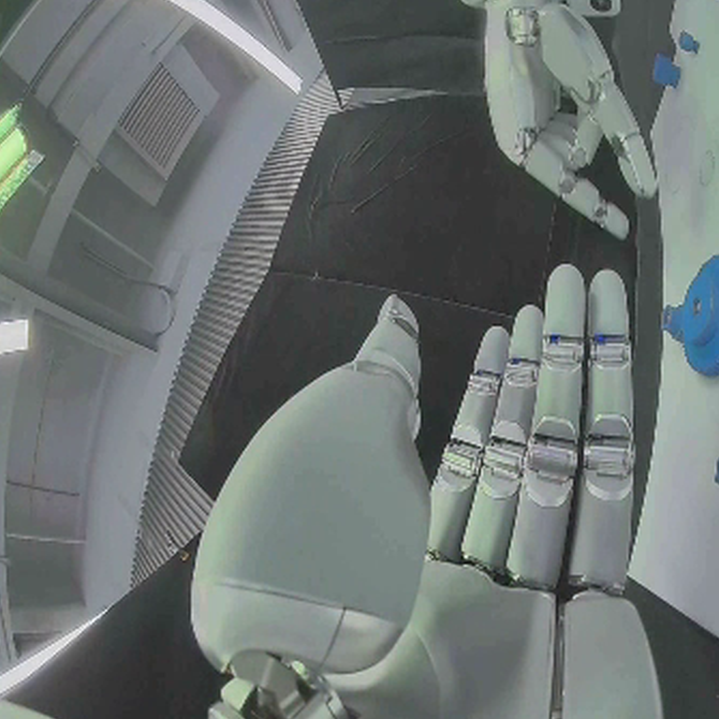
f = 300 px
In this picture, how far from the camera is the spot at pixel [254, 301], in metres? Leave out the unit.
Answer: 1.179
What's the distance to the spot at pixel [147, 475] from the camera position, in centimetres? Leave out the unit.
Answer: 137.3
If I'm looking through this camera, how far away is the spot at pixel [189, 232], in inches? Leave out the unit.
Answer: 61.7
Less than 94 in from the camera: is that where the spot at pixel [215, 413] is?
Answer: Yes.
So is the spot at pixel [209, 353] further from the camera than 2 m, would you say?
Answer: No.
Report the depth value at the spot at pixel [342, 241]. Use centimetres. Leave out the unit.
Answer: 102.3
